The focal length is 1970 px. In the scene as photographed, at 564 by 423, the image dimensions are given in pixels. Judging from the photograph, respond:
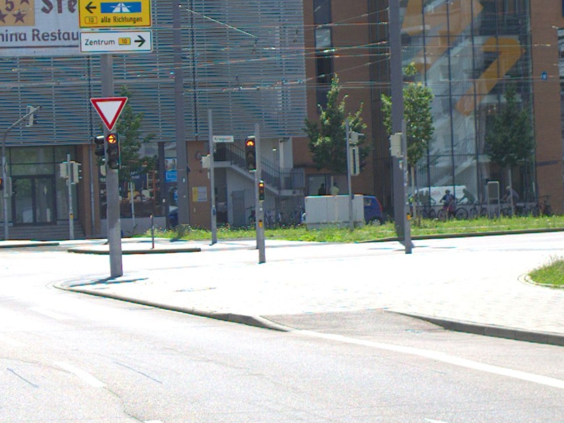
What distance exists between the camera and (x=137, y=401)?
52.2 ft

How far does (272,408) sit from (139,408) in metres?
1.05

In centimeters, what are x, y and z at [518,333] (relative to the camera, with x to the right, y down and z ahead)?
(275, 141, 2314)

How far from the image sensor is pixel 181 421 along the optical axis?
47.2 ft

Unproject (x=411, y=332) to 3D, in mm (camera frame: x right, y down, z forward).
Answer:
(1622, 1506, 24800)

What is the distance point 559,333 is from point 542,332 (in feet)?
0.83

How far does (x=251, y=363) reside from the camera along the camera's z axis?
1991 cm

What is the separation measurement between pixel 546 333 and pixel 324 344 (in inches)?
98.7

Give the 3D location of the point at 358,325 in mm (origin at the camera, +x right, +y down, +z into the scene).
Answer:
(992, 1471, 25696)

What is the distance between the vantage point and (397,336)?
24.0 m

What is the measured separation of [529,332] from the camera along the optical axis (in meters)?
22.8

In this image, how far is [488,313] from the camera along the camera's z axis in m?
25.8

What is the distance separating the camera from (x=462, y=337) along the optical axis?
2364cm

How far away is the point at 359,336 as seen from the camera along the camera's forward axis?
2414 cm

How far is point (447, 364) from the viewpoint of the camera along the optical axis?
1947 cm
